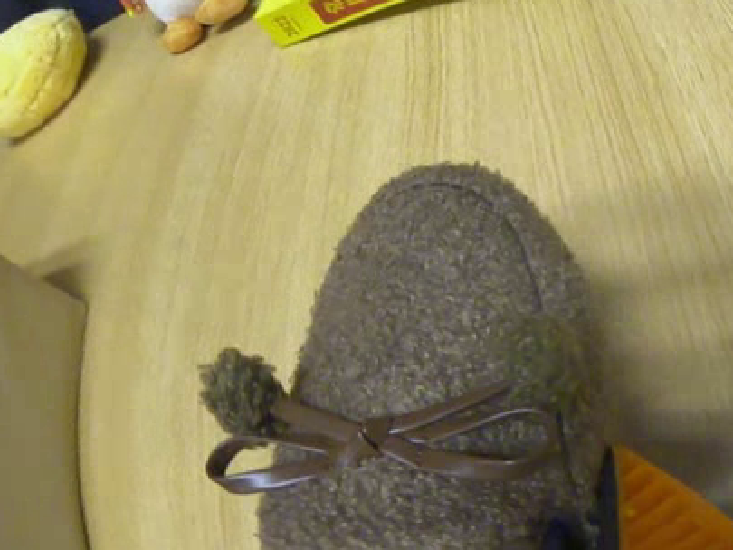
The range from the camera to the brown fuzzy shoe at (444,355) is 13cm.
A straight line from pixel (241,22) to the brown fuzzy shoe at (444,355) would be 49cm long.
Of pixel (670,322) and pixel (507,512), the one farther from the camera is pixel (670,322).
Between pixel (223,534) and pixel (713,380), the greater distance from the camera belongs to pixel (223,534).
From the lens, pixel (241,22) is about 51cm away.
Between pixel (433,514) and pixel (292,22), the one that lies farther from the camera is pixel (292,22).
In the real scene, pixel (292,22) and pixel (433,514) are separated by 43cm, point to point.
